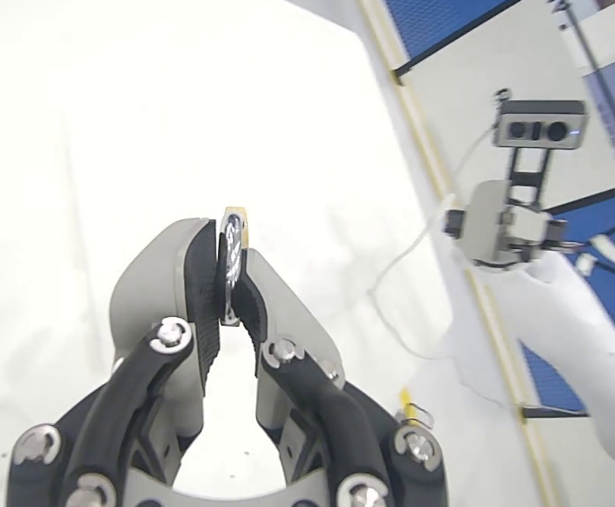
**How far from the point at (273, 251) is the point at (594, 134)? (in m)**
2.87 meters

**Based on this photo, what's the distance between the point at (110, 70) and the point at (589, 91)? (in m)**
3.02 meters

**Tell me how far into the scene the point at (594, 134) sits, measured from the camera. (in m)**
2.53 meters

